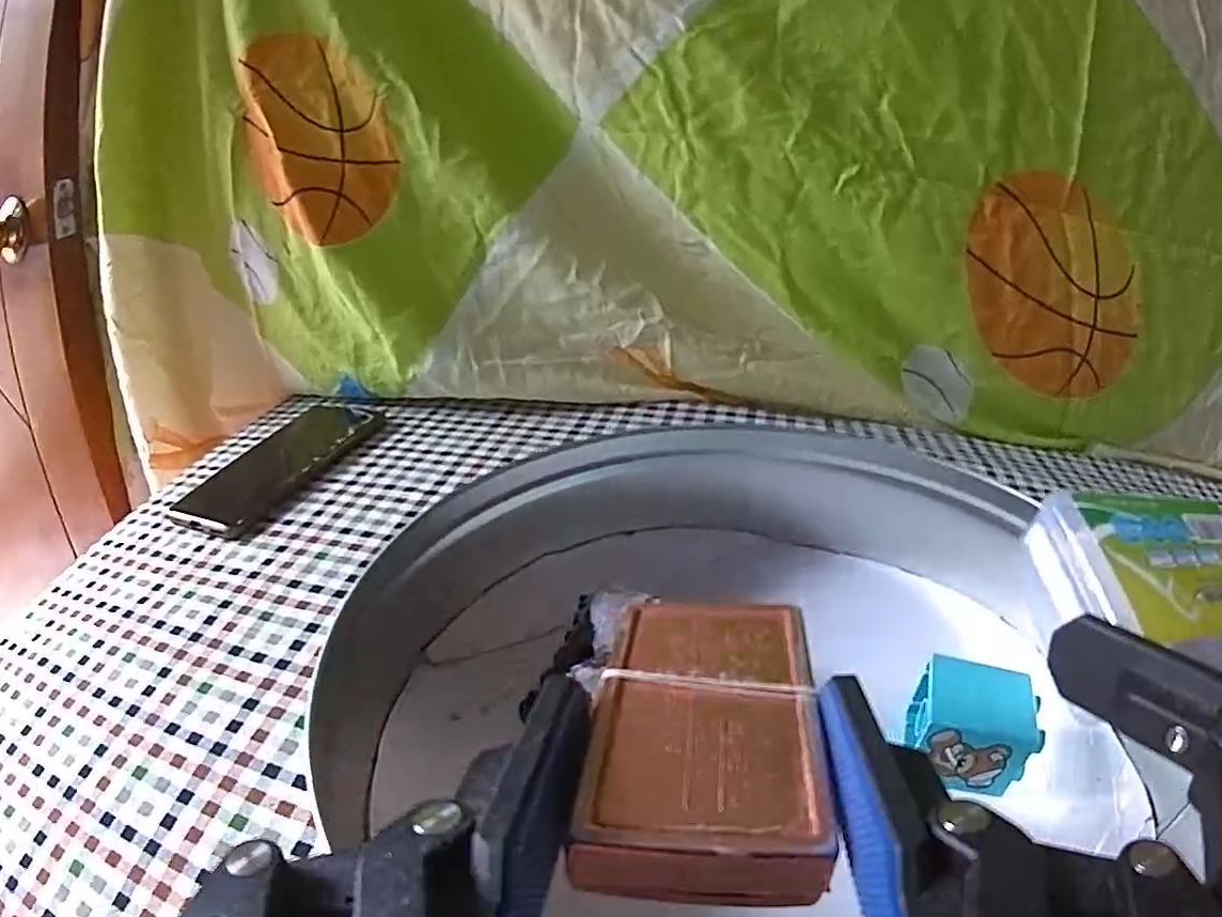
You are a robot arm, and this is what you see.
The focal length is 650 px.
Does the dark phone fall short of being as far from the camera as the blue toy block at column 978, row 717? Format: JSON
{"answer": "no"}
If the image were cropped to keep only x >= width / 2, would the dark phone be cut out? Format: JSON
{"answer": "yes"}
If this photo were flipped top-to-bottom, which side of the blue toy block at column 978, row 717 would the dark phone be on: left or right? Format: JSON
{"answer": "left"}
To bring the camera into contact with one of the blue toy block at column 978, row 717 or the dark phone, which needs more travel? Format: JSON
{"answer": "the dark phone"}
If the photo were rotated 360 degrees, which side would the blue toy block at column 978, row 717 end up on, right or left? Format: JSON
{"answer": "right"}
